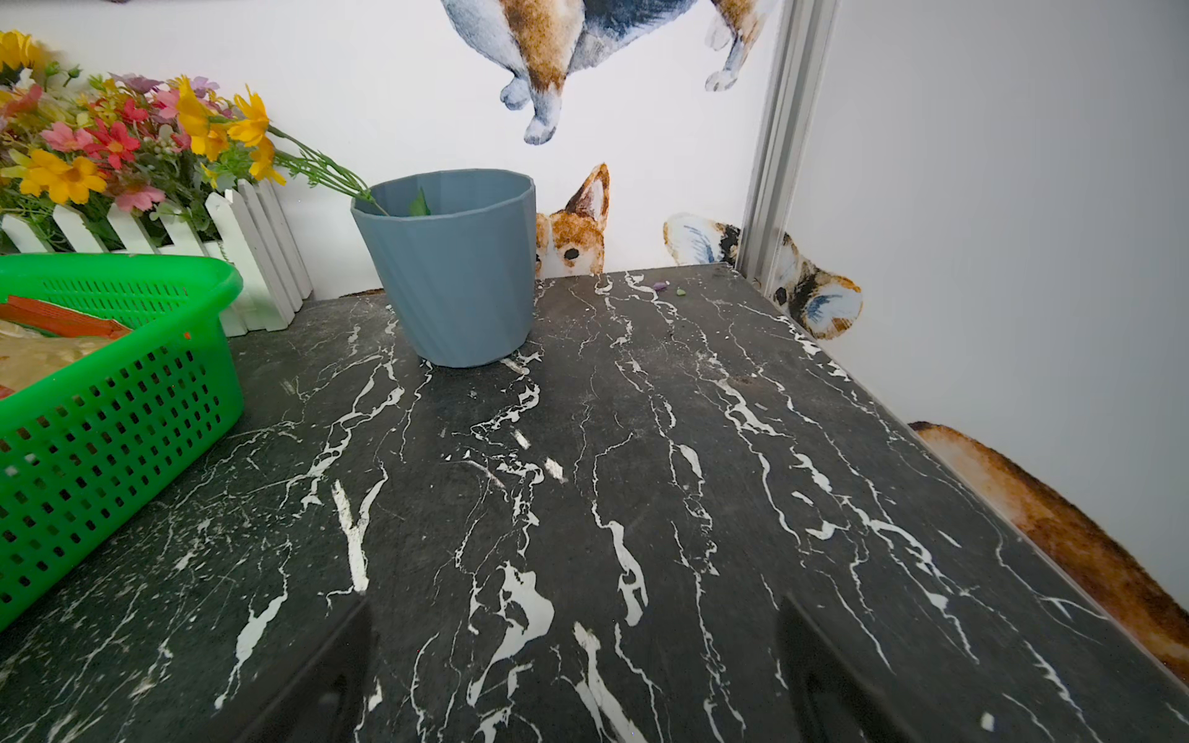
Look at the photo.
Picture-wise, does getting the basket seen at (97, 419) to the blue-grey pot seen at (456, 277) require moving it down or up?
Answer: up
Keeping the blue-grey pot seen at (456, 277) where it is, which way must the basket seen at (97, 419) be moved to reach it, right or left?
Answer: right
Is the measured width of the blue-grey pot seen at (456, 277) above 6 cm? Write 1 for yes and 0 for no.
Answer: 1
